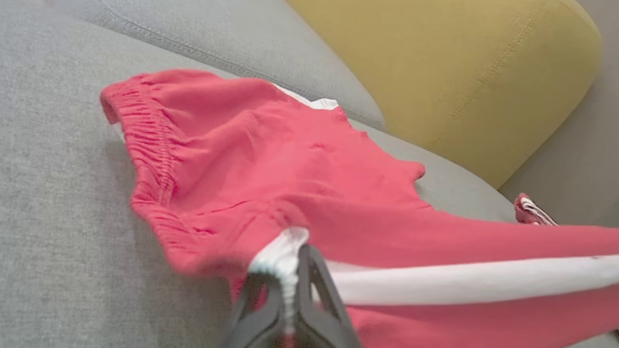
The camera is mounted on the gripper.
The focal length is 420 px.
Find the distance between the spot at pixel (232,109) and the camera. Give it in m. 0.246 m or so.
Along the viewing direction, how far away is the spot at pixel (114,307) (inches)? Roughly 5.6 in.
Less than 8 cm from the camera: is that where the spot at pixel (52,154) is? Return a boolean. false
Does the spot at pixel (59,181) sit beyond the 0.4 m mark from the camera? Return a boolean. false
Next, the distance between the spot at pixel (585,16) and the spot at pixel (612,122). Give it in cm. That's roughly 21.8 cm.
